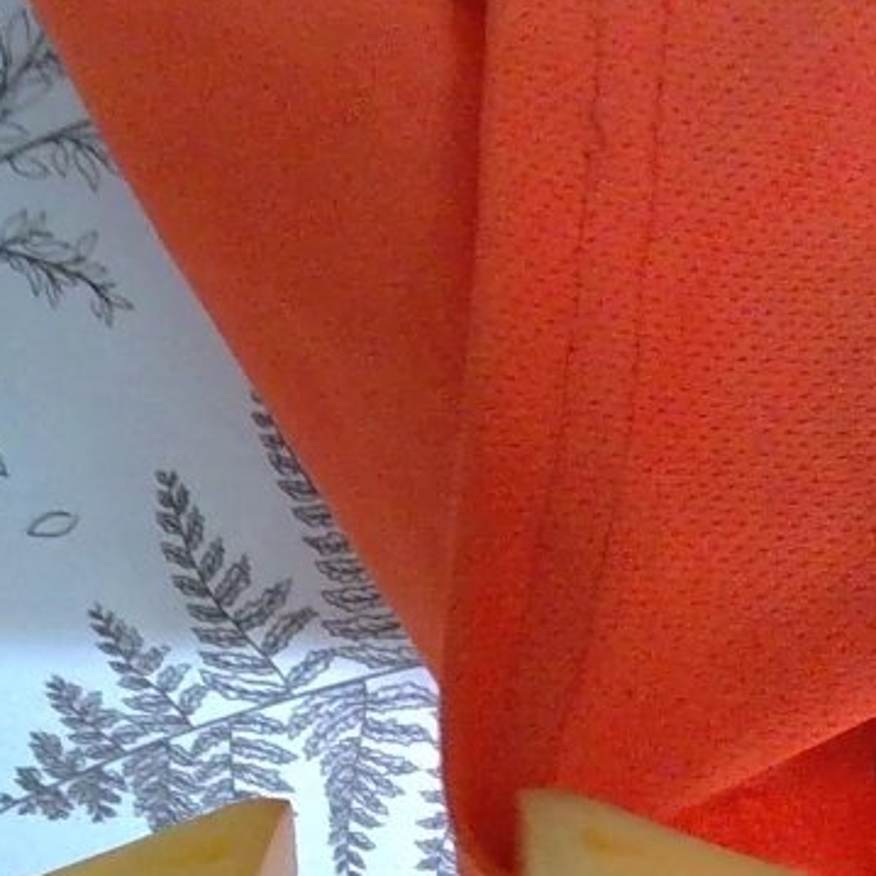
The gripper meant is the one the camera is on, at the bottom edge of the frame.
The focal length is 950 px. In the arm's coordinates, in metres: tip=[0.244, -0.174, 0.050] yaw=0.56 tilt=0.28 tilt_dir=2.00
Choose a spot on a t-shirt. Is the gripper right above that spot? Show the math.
T-shirt: pixel (769, 347)
Spot straight below the gripper: (392, 699)
Error right in the picture ≈ 0.034 m
Error up in the picture ≈ 0.047 m
Picture right, in the arm's axes = (cos(yaw), sin(yaw)) = (cos(0.56), sin(0.56)) = (0.847, 0.531)
Picture up, in the arm's axes = (-sin(yaw), cos(yaw)) = (-0.531, 0.847)
Move = error right × picture right + error up × picture up = 0.034 × (0.847, 0.531) + 0.047 × (-0.531, 0.847) = (0.004, 0.058) m
Goal = tip + move = (0.244, -0.174) + (0.004, 0.058) = (0.248, -0.116) m
Distance to move = √(0.004² + 0.058²) = 0.058 m
Lined up (within 0.02 m)? 0.058 ≥ 0.02, so no
